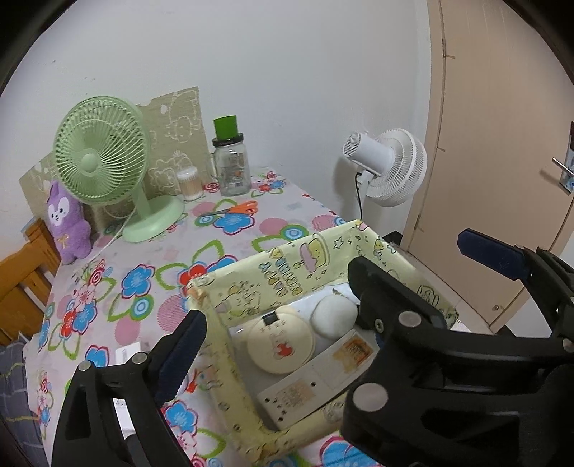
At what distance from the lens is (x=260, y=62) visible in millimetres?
434

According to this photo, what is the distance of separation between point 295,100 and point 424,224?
1028 millimetres

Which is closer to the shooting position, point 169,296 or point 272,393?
point 272,393

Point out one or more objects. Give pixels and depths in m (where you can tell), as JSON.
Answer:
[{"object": "flat white card-like box", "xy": [312, 388], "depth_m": 0.174}, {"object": "clear glass jar", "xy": [231, 169]}, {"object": "floral tablecloth", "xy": [151, 259], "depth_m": 0.359}, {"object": "fuzzy purple plush", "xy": [66, 223]}, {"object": "ribbed green plastic desk fan", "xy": [104, 158]}, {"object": "round cream compact", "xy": [280, 341], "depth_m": 0.223}]

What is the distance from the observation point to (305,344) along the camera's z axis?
0.719ft

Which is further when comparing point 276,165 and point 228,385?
point 276,165

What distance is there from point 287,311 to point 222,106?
21.08 inches

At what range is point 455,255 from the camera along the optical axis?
3.318 ft

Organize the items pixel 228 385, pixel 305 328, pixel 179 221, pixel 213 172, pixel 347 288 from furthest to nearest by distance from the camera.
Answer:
pixel 213 172
pixel 179 221
pixel 347 288
pixel 305 328
pixel 228 385

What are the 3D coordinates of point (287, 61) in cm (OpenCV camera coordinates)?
(-0.7, -54.3, 46.1)

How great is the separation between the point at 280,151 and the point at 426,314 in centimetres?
67.6

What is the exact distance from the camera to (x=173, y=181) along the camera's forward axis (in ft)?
1.74

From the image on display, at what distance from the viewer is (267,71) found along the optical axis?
0.46m

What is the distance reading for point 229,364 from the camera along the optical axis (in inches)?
6.26

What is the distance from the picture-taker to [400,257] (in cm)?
19.6

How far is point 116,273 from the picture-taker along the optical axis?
33.6 cm

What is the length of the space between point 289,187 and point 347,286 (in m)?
0.32

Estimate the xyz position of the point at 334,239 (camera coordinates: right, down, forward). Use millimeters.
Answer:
(48, -12, 234)
